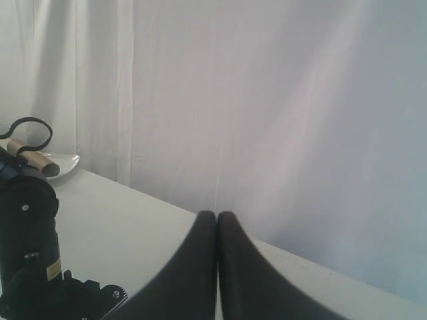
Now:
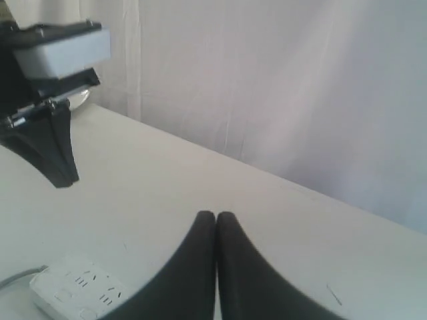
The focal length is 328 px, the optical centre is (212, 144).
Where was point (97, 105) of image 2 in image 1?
[86, 171]
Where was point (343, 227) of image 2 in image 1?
[334, 296]
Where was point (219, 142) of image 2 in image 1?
[208, 206]
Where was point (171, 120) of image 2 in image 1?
[160, 184]
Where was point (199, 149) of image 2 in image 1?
[188, 213]
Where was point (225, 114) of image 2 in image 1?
[213, 179]
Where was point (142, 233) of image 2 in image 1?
hidden
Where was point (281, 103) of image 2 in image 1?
[267, 169]
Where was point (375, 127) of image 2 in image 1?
[358, 193]
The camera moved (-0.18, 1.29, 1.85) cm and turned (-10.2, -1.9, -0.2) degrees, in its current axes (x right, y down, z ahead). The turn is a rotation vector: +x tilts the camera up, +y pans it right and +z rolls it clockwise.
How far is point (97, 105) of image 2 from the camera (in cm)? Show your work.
Match in image 1: (86, 171)
Lens distortion: small
With the camera's turn undone = (86, 171) rotated by (10.2, 1.9, 0.2) degrees = (98, 112)
Shift in y = 112 - 105 = 7 px, too small to triangulate
Depth ≈ 97.5 cm
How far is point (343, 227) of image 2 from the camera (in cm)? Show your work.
Match in image 1: (334, 296)
Lens distortion: small
With the camera's turn undone = (334, 296) rotated by (10.2, 1.9, 0.2) degrees = (338, 232)
Shift in x = 338 - 343 = -5 px, too small to triangulate
Depth ≈ 59.9 cm
